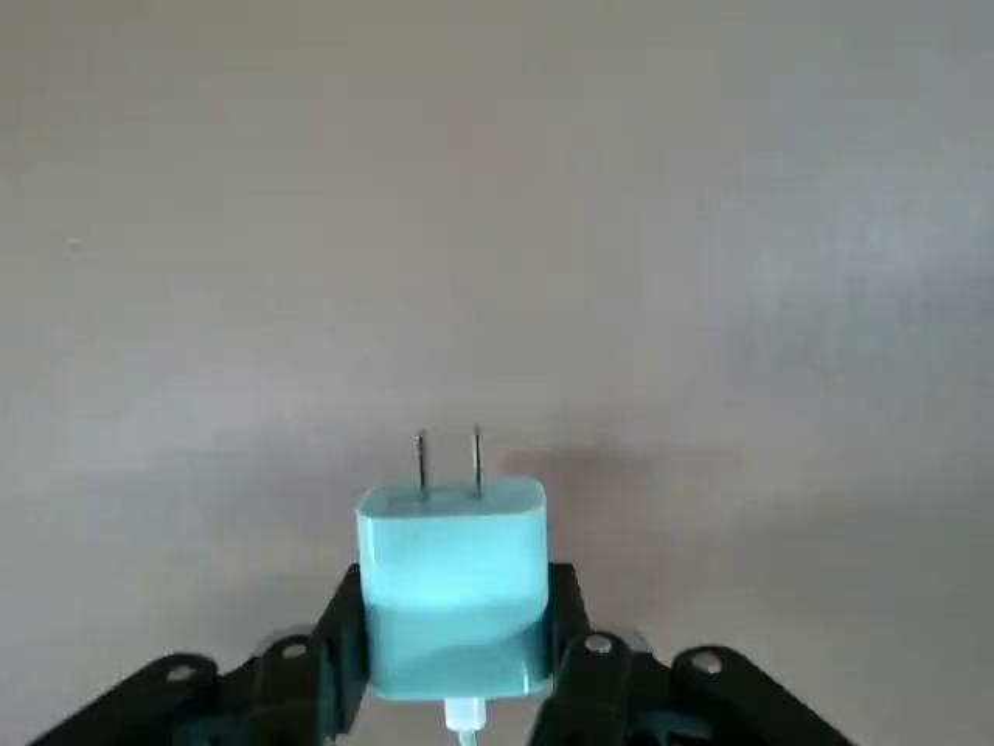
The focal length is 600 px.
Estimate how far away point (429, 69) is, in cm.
20.1
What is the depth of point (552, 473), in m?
0.193
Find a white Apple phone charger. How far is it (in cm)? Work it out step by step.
Location: (452, 583)
Edges: (362, 589), (547, 584)
Span in pixels = √((547 - 362)² + (589 - 584)²) = 185 px
Actual span ≈ 4.0 cm
Depth = focal length × actual span / span in pixels = 600 × 4.0 / 185 = 13.0 cm
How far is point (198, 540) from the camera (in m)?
0.212
